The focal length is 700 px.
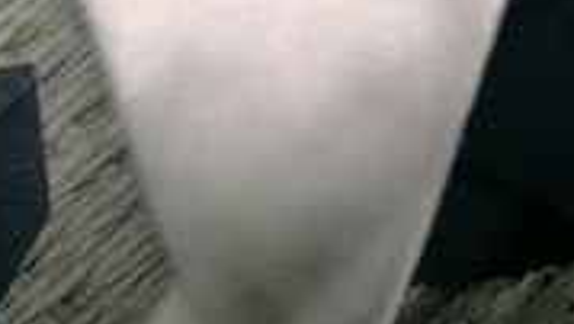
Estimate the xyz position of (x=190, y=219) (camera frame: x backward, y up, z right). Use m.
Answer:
(-0.128, -0.010, -0.018)

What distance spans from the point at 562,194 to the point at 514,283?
0.092ft

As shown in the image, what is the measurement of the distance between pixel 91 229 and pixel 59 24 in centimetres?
4.2

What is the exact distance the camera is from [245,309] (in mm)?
133

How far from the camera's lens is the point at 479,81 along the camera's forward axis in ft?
0.44

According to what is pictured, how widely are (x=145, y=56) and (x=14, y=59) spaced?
31 millimetres

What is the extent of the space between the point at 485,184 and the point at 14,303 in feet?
0.33

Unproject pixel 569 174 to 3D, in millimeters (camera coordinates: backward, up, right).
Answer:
(-137, -2, 55)

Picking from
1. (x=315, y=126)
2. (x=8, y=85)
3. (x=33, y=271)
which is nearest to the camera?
(x=8, y=85)

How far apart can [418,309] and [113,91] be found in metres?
0.08

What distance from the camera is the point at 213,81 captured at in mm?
123

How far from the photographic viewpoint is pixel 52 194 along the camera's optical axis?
14.3cm

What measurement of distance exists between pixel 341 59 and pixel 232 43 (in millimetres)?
20

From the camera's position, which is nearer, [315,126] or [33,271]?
[315,126]

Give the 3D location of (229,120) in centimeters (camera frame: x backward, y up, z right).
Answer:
(-12.3, 0.8, -1.0)

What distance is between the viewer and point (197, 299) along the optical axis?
13.5 cm

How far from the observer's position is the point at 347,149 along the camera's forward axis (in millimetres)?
121

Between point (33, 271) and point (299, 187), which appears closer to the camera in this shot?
point (299, 187)

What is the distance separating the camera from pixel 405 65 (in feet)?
0.39

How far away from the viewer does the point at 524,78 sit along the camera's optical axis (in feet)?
0.44

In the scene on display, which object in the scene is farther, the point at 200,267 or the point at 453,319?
the point at 453,319

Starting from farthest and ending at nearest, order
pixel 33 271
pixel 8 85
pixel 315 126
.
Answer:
pixel 33 271 → pixel 315 126 → pixel 8 85

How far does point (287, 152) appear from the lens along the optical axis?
0.12 m
